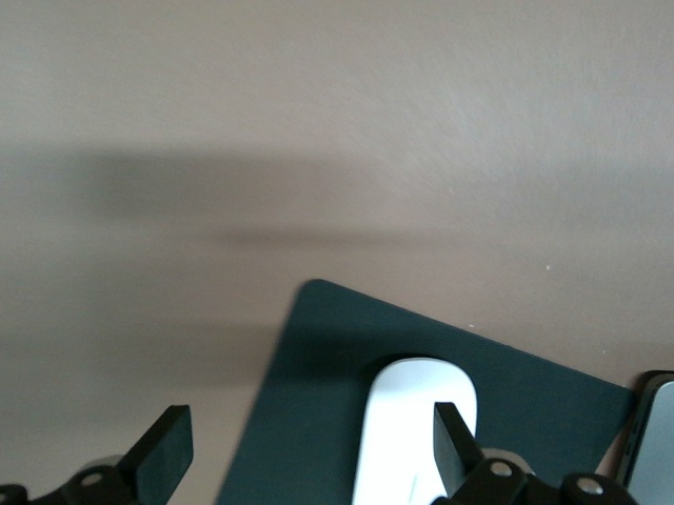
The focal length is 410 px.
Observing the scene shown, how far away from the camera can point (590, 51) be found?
18.7 cm

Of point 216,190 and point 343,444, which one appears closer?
point 216,190

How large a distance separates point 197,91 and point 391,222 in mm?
107

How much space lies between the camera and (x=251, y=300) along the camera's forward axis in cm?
20.7

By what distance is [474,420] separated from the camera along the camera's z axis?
0.224 metres

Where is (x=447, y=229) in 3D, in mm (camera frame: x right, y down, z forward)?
(53, -14, 204)

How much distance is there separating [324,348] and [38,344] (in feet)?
0.475

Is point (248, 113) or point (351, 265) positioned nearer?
point (248, 113)

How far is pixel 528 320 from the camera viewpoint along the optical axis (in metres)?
0.221

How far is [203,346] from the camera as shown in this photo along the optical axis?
0.211m

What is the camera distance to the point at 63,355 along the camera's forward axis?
0.207 m

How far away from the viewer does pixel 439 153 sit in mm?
194

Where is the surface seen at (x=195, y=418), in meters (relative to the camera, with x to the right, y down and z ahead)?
(-0.079, 0.088, 0.222)

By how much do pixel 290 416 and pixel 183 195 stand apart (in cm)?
13.0

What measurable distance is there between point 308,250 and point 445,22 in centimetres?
12.1

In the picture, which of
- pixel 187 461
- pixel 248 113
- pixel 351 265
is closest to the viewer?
pixel 187 461

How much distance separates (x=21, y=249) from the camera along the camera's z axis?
0.192m

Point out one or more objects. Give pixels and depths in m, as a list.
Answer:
- mouse (412, 416): 0.213 m
